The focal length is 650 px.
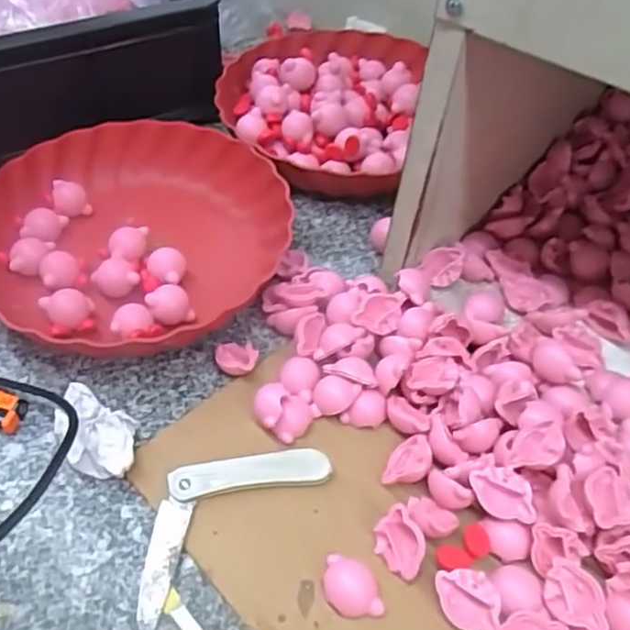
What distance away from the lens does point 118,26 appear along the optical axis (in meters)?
0.55

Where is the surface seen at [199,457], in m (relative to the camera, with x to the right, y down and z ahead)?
(-0.072, 0.088, 0.402)

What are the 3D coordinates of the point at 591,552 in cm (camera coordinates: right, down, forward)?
(14.8, 12.8, 36.7)

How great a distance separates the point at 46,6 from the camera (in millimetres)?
616

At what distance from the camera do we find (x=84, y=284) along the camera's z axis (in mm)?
481

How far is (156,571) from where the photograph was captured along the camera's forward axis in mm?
361

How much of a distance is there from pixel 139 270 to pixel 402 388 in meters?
0.22

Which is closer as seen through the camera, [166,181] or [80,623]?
[80,623]

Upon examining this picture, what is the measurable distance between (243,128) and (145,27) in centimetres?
12.4

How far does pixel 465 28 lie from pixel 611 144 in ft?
0.84

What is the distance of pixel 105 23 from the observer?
0.55 metres

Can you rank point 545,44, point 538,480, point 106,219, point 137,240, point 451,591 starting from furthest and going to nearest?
point 106,219 → point 137,240 → point 538,480 → point 451,591 → point 545,44

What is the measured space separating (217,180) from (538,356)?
311mm

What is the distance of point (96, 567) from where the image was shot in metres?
0.37

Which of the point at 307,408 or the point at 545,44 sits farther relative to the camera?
the point at 307,408

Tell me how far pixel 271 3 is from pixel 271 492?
62.3 cm

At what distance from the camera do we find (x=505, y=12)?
324 mm

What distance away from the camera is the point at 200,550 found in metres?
0.37

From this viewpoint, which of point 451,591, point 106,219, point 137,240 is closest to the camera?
point 451,591

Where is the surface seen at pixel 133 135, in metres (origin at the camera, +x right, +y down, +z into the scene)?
(-0.164, -0.162, 0.571)

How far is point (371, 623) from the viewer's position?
1.155 ft

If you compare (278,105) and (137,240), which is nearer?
(137,240)

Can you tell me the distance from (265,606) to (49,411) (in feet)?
0.63
